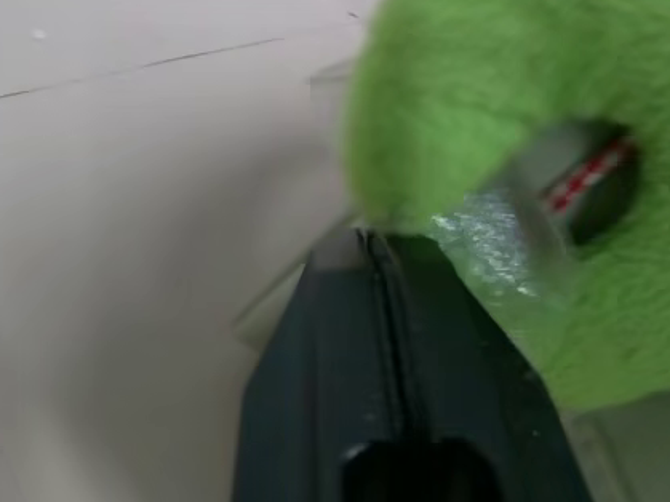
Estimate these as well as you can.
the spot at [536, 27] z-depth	0.084 m
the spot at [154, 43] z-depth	0.241 m
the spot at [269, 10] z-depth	0.308 m
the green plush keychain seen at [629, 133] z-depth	0.092 m
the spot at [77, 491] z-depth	0.131 m
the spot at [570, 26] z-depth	0.084 m
